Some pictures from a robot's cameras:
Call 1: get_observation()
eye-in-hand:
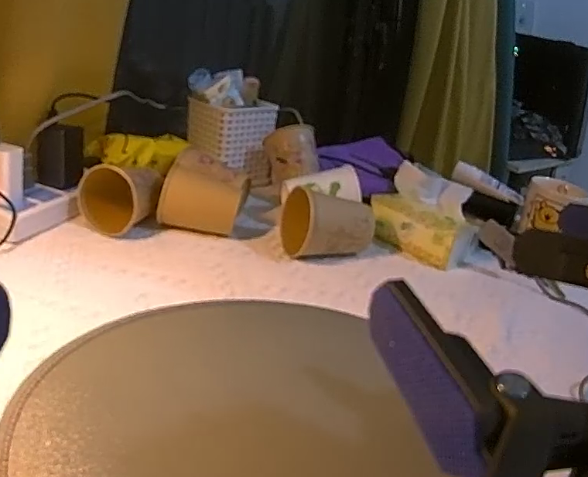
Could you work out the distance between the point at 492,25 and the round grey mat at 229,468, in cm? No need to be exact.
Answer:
Between the point at 492,25 and the round grey mat at 229,468, the distance is 132 cm.
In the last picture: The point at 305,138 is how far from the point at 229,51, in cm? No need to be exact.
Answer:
A straight line from the point at 229,51 to the point at 305,138 would be 49 cm long.
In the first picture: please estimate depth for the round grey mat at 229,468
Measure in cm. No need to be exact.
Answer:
The round grey mat at 229,468 sits 23 cm from the camera.
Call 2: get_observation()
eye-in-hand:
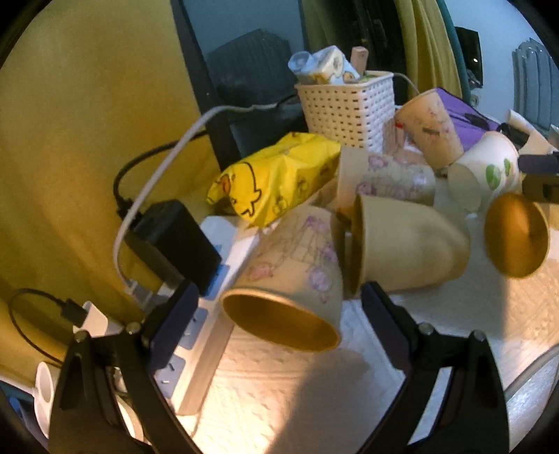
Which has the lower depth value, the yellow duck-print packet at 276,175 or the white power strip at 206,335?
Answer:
Checking the yellow duck-print packet at 276,175 against the white power strip at 206,335, the one with less depth is the white power strip.
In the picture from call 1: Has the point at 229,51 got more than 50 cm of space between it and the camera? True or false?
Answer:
True
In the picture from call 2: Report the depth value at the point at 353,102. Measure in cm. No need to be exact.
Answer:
The distance between the lens and the point at 353,102 is 18 cm.
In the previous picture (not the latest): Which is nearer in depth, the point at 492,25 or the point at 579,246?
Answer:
The point at 492,25 and the point at 579,246 differ in depth, and the closer of them is the point at 579,246.
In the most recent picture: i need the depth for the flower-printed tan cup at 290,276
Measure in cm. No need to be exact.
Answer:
From the lens, the flower-printed tan cup at 290,276 is about 10 cm away.
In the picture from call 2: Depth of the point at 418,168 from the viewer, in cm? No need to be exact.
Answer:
Along the camera's viewing axis, the point at 418,168 is 14 cm out.
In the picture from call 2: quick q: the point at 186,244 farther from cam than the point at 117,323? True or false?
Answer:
True
